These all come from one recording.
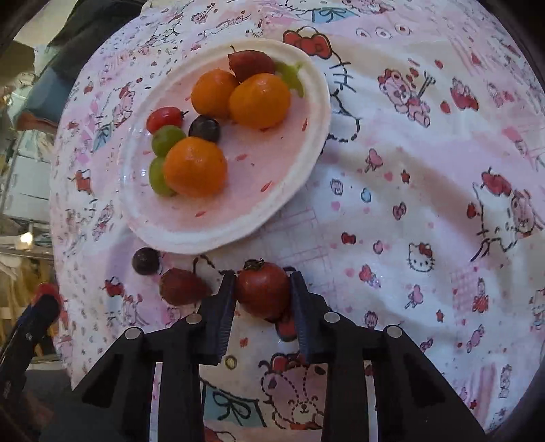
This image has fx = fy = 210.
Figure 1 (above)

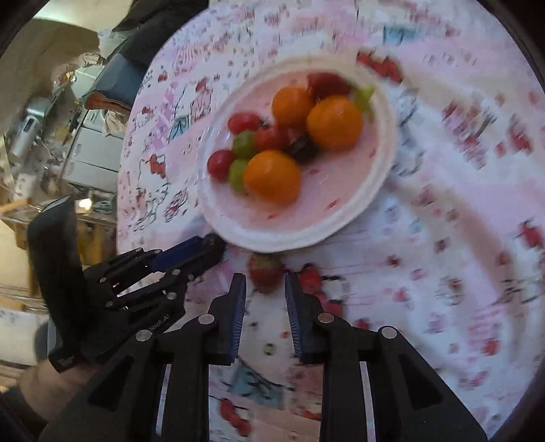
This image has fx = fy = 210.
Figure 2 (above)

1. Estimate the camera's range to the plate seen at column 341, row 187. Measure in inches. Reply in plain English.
That's 6 in.
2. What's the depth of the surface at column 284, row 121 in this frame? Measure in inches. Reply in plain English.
Estimated at 6 in.
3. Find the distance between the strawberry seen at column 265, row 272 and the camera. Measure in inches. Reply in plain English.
About 6 in.
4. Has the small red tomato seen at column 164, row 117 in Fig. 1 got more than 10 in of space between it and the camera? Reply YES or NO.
NO
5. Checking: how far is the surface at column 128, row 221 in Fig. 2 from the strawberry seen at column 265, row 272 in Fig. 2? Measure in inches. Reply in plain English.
Somewhere around 13 in.
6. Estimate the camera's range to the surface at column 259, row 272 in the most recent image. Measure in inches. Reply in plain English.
It's about 6 in away.
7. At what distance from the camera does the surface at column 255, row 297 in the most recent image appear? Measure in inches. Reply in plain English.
Around 7 in.
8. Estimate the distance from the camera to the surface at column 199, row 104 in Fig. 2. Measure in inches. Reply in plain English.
10 in.
